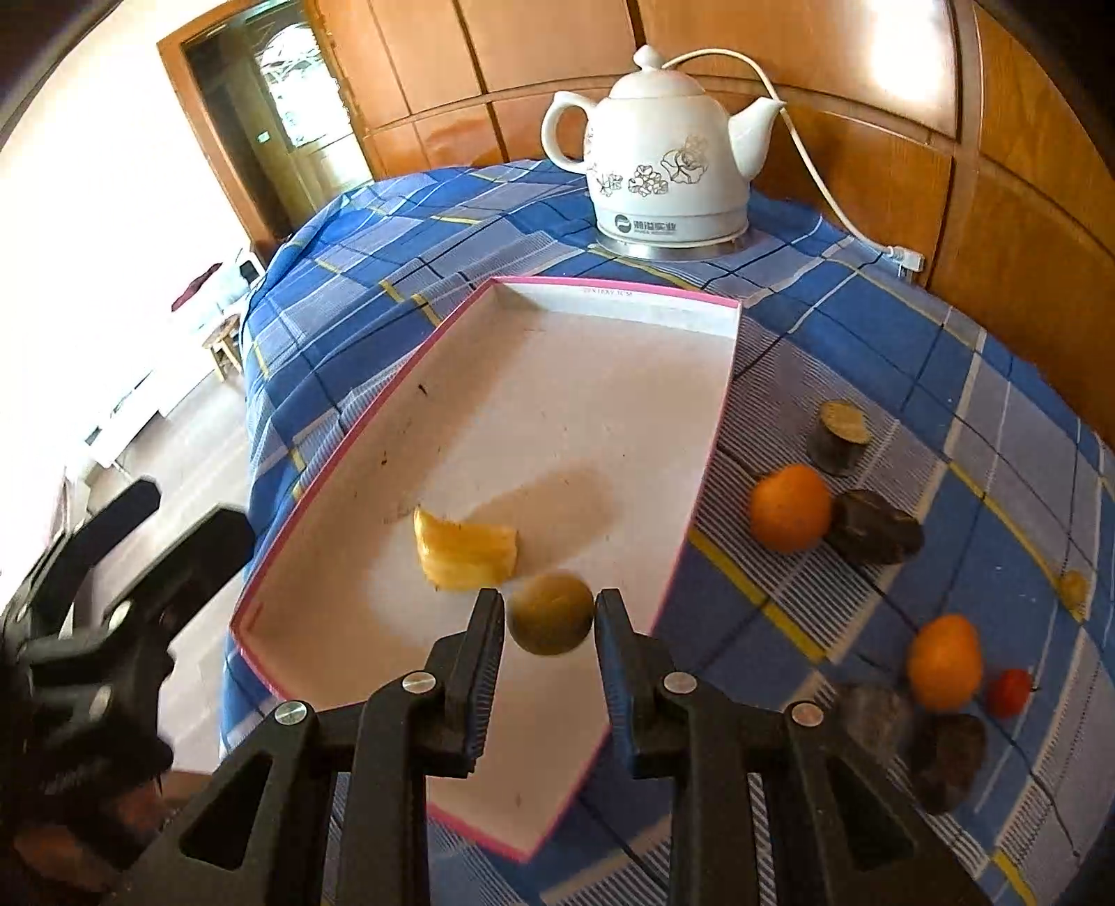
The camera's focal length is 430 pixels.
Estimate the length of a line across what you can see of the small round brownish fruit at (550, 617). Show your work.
True span ≈ 2.4 cm
Edge pixels: (548, 573), (553, 656)
Span in pixels = √((553 - 548)² + (656 - 573)²) = 83 px
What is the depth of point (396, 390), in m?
0.254
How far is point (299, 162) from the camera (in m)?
2.599
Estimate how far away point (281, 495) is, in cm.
27.0
